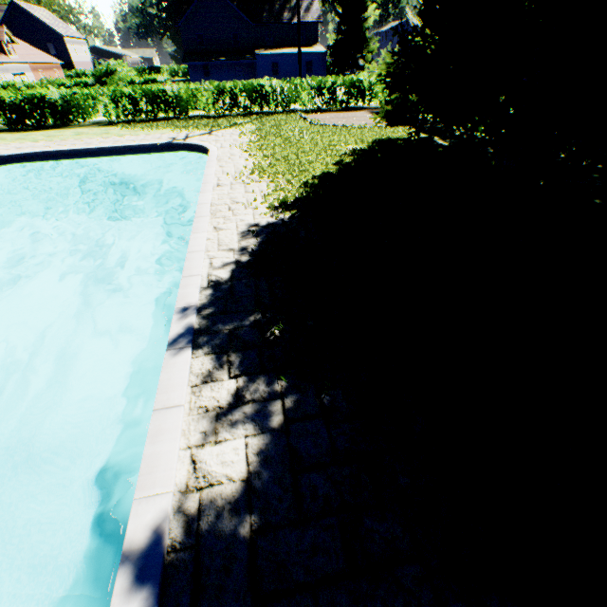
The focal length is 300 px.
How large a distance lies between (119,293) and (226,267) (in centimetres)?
579

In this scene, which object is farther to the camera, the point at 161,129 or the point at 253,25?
the point at 253,25

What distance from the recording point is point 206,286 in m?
4.86

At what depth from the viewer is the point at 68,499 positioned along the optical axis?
457 cm

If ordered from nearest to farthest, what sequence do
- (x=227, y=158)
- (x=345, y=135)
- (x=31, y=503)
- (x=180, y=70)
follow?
(x=31, y=503) < (x=227, y=158) < (x=345, y=135) < (x=180, y=70)

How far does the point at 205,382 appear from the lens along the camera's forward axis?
3412mm

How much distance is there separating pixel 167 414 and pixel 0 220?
1628cm

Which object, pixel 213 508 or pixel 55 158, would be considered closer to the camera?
pixel 213 508

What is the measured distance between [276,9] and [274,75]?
10.3 metres

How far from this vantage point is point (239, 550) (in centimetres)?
223

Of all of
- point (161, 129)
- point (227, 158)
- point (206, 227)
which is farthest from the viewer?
point (161, 129)

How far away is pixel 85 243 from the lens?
12.5m

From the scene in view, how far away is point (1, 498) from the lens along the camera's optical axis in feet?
15.2

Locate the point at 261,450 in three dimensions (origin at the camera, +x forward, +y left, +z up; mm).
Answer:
(2805, 390, -1354)

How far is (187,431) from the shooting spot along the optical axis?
297cm

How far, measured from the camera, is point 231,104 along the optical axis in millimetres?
19531

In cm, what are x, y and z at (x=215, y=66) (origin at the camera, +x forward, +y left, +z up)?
(4625, 1337, 3606)

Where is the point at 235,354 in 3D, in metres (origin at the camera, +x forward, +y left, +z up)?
(3.73, 0.83, -0.62)

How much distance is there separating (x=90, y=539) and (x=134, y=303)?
594cm

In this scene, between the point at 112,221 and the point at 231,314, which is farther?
the point at 112,221

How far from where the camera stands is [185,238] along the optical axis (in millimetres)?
12477

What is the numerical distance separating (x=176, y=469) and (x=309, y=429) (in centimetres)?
124

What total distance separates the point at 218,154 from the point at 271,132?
4383 millimetres
